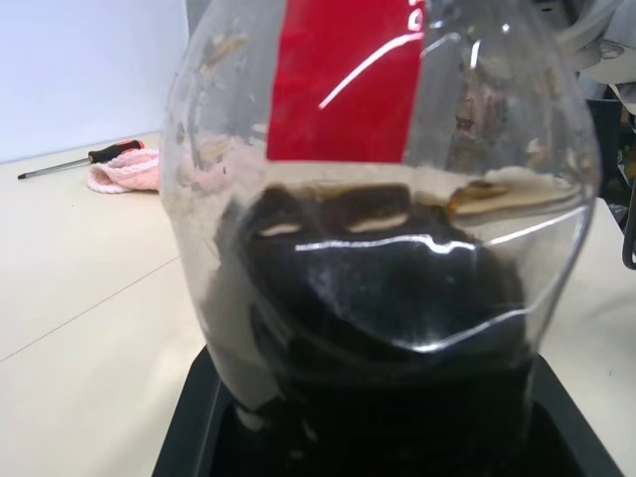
(1) depth from camera for pixel column 422, row 403
I need it in cm.
Solution: about 6.6 centimeters
(2) Could you estimate how far pixel column 138, row 125 is from the camera in cm?
Solution: about 76.6 centimeters
(3) Work out how far pixel column 374, row 434 is from the camera's viewpoint. I need it in cm.
Solution: about 6.5 centimeters
(4) Estimate the camera's range to pixel column 157, row 279. I need it in cm.
Solution: about 31.6 centimeters
(5) depth from camera for pixel column 83, row 314
I need it in cm.
Solution: about 27.1 centimeters
(6) Tell me the distance between pixel column 422, row 403 and pixel column 138, row 125. I need it in cm.
Solution: about 83.3 centimeters
(7) Distance from pixel column 374, row 434 to pixel column 144, row 266 in cm?
Solution: about 31.0 centimeters
